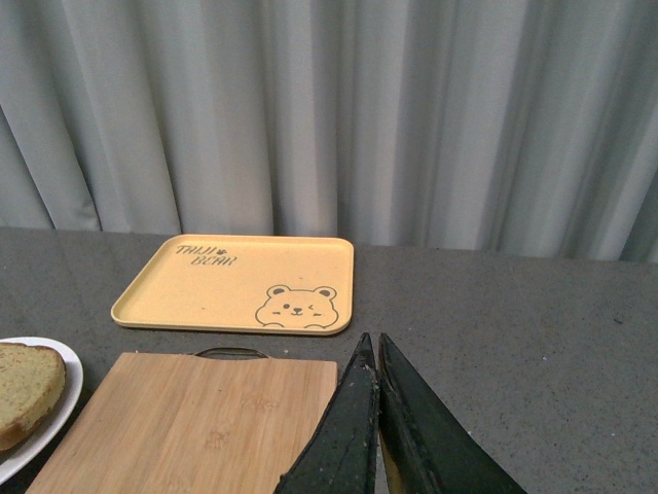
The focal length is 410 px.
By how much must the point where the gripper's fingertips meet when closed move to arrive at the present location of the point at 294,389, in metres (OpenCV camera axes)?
(-0.042, 0.113, 0.303)

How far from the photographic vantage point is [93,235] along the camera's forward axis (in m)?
0.726

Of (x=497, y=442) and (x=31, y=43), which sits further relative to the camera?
(x=31, y=43)

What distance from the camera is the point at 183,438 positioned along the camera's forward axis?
1.183ft

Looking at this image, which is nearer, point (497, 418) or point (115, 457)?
point (115, 457)

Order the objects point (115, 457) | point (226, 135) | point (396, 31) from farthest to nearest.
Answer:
point (226, 135) > point (396, 31) > point (115, 457)

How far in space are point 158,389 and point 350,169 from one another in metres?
0.436

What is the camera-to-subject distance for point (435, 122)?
62.9 centimetres

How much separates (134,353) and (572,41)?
672 mm

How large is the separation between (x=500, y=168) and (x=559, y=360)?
0.297m

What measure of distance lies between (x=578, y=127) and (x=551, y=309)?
0.851 feet

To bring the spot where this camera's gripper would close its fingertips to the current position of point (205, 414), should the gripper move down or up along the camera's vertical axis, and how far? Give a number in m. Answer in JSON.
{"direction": "down", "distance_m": 0.129}

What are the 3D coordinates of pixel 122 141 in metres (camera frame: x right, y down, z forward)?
(-0.313, -0.167, 0.616)

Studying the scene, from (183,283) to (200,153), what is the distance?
0.203 m

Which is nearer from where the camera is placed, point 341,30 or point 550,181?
point 341,30

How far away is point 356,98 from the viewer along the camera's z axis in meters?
0.620

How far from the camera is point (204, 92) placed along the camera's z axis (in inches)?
22.60

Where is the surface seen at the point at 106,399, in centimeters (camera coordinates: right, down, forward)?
(-21.9, 14.5, 39.8)

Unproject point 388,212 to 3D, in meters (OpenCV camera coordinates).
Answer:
(0.096, -0.065, 0.673)

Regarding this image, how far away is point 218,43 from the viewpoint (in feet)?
1.770

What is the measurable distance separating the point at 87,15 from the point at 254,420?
21.26 inches

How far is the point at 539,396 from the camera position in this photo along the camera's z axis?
421 millimetres

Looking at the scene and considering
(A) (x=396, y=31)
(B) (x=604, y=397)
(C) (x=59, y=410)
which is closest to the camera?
(C) (x=59, y=410)

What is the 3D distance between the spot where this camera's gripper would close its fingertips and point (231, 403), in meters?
0.329

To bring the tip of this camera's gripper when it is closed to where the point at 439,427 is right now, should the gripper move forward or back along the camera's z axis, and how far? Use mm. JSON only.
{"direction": "back", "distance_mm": 32}

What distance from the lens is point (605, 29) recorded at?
0.509m

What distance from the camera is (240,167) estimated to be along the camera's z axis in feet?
2.092
